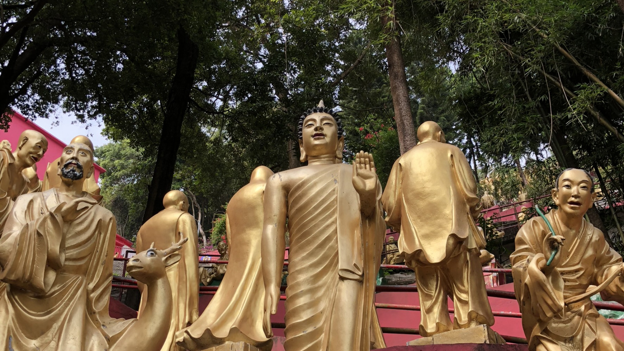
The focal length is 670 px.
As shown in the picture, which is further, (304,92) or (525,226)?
(304,92)

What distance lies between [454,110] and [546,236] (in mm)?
6505

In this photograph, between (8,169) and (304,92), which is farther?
(304,92)

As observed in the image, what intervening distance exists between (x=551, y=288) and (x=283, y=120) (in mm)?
7504

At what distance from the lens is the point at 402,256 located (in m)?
5.17

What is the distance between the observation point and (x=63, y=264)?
4.81 metres

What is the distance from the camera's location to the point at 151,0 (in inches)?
378

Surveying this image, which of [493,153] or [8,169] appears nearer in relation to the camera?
[8,169]

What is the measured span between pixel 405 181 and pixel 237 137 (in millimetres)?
7497

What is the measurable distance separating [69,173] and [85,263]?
2.36 ft

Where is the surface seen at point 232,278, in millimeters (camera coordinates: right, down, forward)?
(-665, 866, 5645)

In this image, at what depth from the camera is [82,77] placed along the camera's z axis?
36.9 feet

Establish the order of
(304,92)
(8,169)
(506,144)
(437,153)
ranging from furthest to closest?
(304,92) → (506,144) → (8,169) → (437,153)

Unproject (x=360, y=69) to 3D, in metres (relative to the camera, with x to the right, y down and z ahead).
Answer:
(0.99, -2.13, 13.57)

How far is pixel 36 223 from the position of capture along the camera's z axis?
4.68 meters

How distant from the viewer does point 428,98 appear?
68.2ft

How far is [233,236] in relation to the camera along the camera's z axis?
5.93 metres

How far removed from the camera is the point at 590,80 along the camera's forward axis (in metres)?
8.48

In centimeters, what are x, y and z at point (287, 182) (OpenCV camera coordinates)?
(-17, 5, 475)

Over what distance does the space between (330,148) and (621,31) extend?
5.04m

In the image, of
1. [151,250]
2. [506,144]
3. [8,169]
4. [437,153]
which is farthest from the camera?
[506,144]

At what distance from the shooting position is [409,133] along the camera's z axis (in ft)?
28.9

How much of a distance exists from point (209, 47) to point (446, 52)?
3.70m
